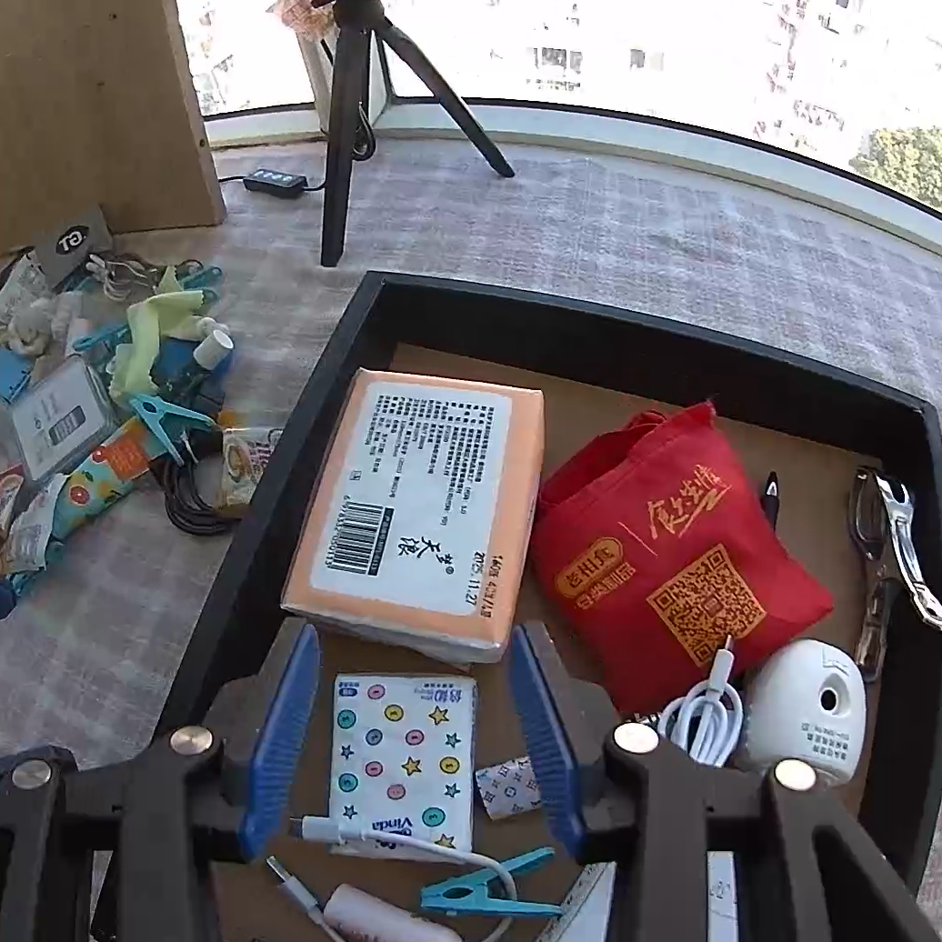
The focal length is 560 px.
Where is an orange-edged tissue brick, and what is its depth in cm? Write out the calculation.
Pixel: (423, 509)
Edge pixels: (316, 481), (529, 534)
Span in the image = √((529 - 316)² + (534 - 481)²) = 219 px
True span ≈ 8.7 cm
Distance = focal length × true span / span in the image = 560 × 8.7 / 219 = 22.2 cm
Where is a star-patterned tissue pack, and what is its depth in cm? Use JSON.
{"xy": [405, 758], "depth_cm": 19.0}
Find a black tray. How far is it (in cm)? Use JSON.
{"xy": [265, 499], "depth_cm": 23.0}
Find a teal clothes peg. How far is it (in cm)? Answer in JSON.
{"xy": [487, 886], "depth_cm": 17.7}
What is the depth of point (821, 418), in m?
0.24
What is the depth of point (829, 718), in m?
0.15
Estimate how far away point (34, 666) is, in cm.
26.0
